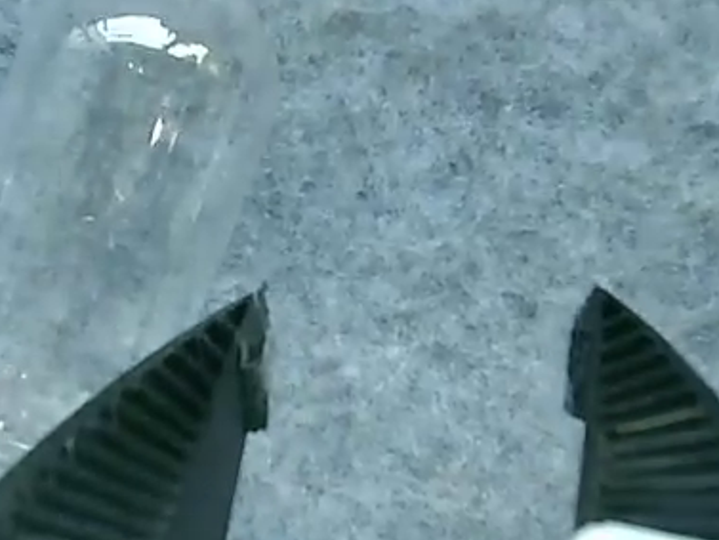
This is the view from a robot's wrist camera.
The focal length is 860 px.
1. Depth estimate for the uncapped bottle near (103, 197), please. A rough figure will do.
around 6 in
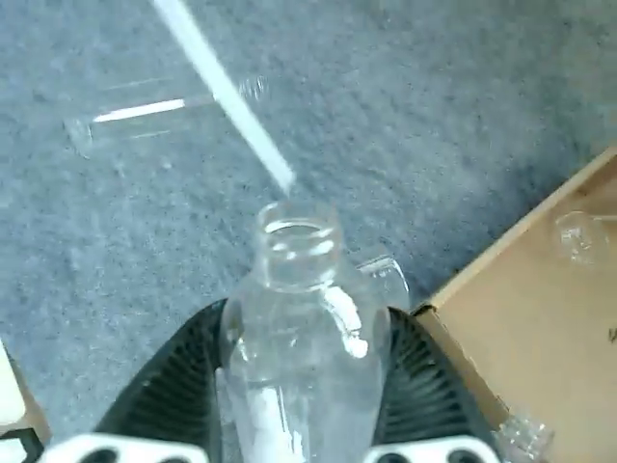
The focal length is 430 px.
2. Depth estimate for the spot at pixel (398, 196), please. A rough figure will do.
around 10 in
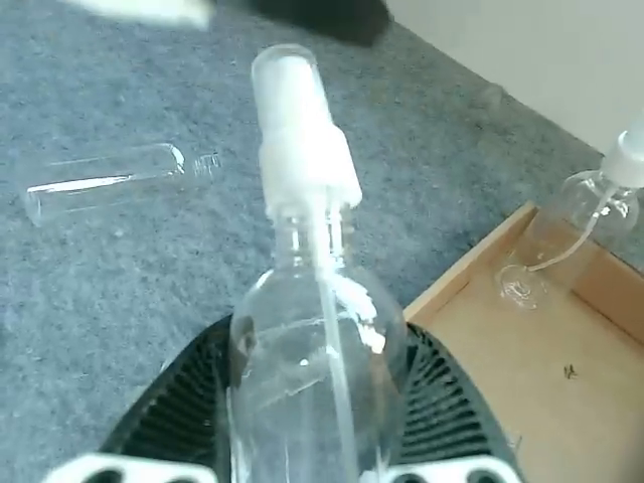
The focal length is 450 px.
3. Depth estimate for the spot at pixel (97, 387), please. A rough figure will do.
around 8 in
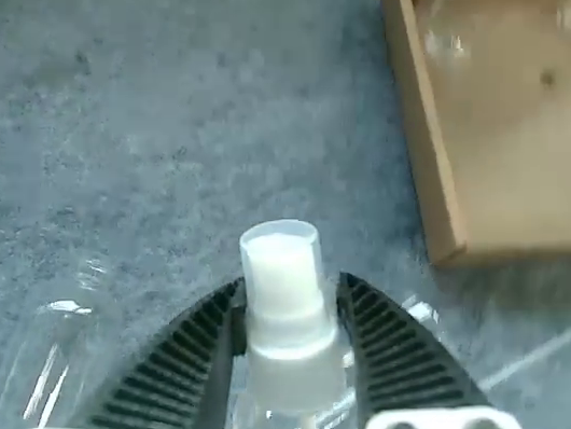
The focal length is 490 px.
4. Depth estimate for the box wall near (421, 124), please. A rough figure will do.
around 9 in
